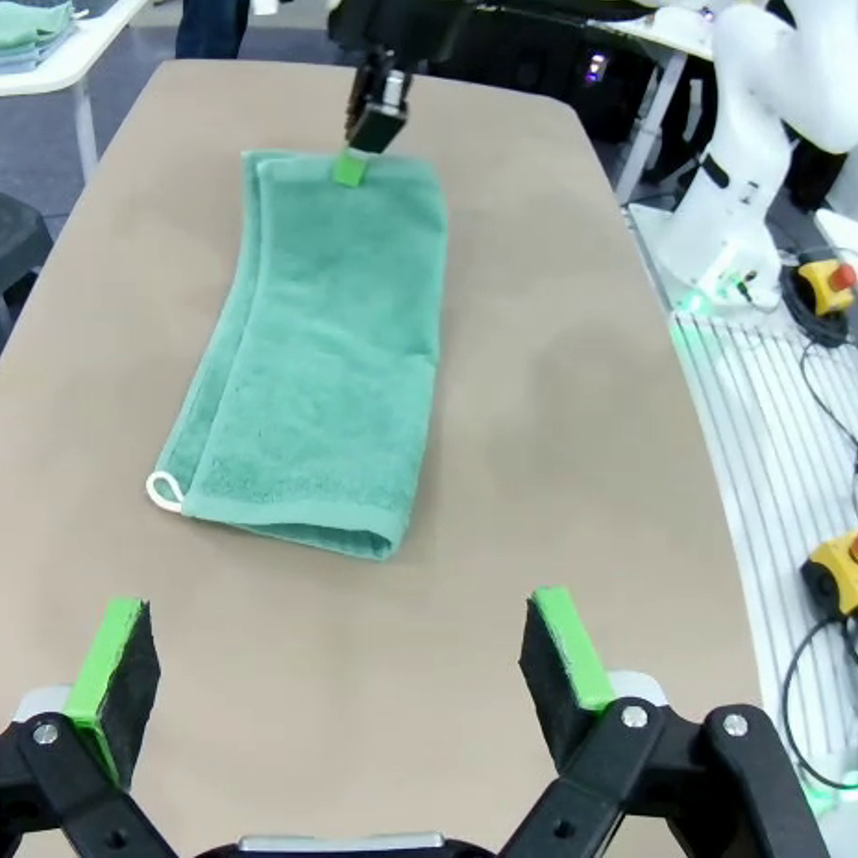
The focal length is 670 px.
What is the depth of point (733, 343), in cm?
80.4
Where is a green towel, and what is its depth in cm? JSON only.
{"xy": [296, 442], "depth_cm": 47.4}
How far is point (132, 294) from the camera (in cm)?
55.3
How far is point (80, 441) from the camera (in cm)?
46.2
